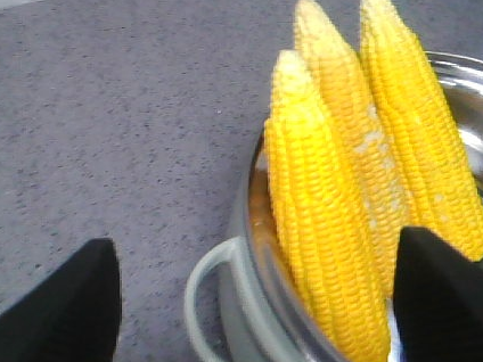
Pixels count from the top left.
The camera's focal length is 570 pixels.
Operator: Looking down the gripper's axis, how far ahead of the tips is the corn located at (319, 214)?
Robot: Roughly 6 in
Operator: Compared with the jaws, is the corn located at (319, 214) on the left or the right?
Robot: Right
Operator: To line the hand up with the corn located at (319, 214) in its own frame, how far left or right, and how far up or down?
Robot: 1 in right and 3 in down
